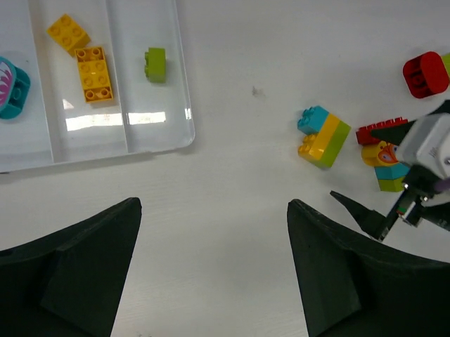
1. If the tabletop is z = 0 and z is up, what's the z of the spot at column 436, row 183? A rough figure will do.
20 cm.
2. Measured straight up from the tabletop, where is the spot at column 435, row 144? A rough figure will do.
20 cm.
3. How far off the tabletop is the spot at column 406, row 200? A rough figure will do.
16 cm.
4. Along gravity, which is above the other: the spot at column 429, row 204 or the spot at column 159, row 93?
The spot at column 429, row 204.
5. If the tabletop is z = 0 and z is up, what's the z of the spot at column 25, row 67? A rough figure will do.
0 cm.
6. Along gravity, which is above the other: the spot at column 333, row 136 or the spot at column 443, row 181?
The spot at column 443, row 181.
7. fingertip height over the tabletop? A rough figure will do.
21 cm.
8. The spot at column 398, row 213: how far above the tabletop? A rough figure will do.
15 cm.
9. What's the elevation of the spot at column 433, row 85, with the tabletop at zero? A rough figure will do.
3 cm.
